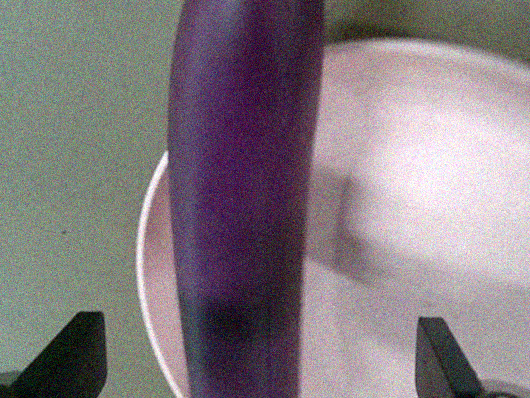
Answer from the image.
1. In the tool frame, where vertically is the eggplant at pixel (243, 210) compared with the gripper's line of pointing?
2.0 in up
